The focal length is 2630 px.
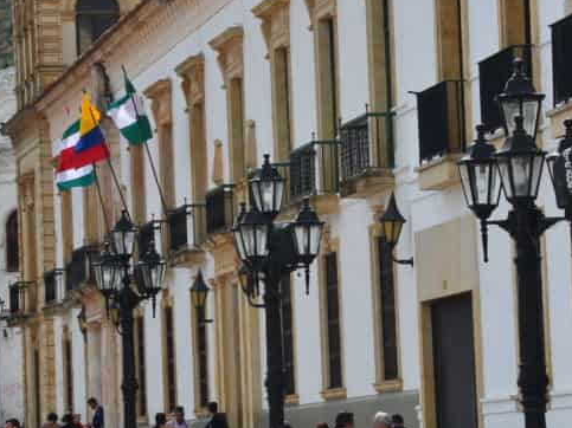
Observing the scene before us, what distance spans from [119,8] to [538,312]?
42755mm

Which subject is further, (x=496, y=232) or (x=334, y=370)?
(x=334, y=370)

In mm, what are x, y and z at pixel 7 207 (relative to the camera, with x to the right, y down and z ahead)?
(-7478, -176, 70757)

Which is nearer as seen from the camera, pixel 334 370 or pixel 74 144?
pixel 334 370

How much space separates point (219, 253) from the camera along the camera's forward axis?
135 feet

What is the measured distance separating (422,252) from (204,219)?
38.8ft

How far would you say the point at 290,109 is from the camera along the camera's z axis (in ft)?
122

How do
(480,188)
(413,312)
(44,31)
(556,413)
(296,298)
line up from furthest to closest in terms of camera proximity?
1. (44,31)
2. (296,298)
3. (413,312)
4. (556,413)
5. (480,188)

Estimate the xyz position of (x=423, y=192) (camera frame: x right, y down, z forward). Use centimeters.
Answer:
(159, -25, 3031)

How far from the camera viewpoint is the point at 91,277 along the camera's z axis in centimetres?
5181

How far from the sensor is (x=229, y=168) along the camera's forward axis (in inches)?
1586

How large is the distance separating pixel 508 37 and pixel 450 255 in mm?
3345

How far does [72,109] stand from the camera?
180ft

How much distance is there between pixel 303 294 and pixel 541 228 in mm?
20284

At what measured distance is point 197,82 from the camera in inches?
1684

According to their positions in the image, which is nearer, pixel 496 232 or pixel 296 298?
pixel 496 232

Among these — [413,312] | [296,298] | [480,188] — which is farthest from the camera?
[296,298]

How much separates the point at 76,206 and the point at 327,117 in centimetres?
2088

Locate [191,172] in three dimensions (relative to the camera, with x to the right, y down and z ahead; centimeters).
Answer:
(-156, -69, 4331)

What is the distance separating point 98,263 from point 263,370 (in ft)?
32.2

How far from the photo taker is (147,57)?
46.9 meters

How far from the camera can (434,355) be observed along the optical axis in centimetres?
3069

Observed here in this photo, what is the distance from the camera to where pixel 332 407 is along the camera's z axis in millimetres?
35094
